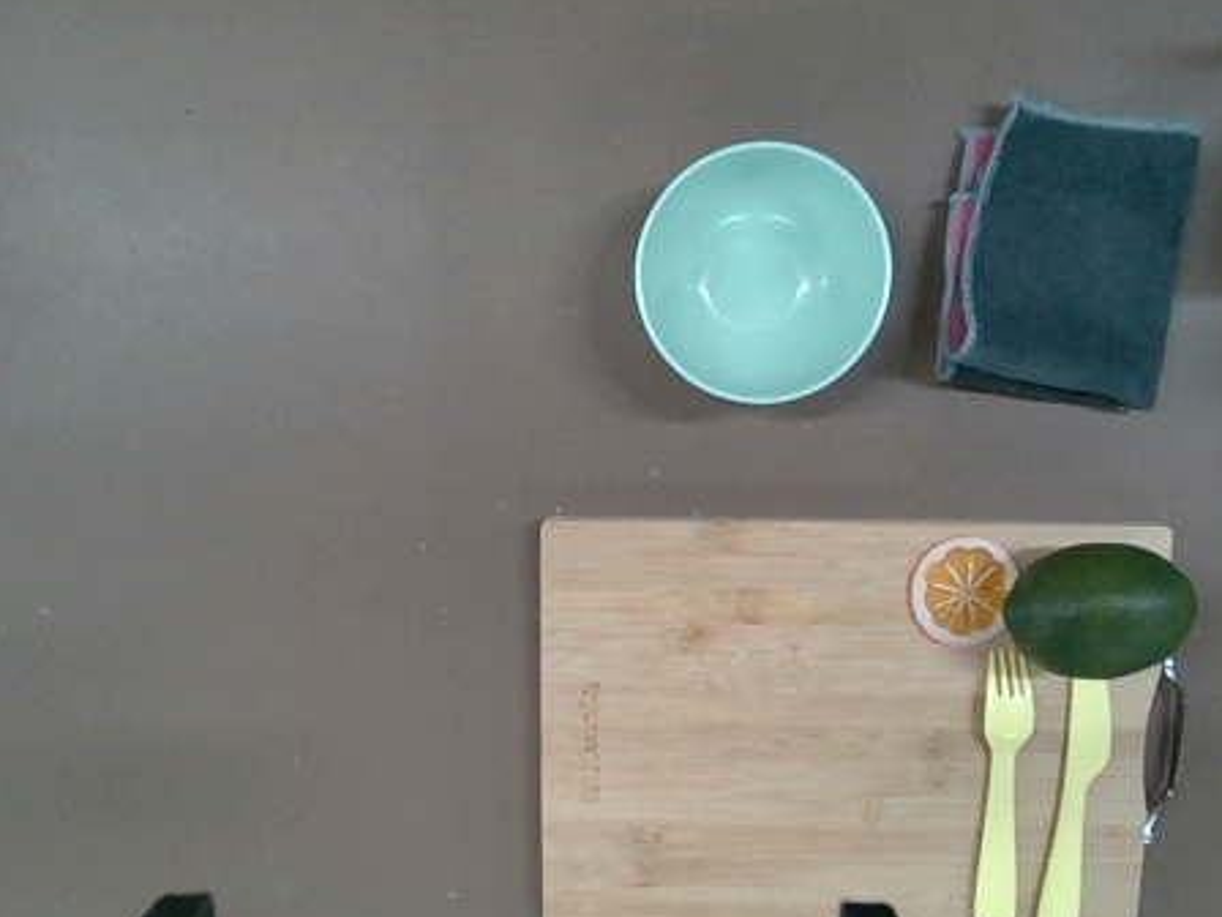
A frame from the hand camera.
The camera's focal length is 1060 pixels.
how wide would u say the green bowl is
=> 120 millimetres.
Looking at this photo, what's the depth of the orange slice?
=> 547 millimetres.
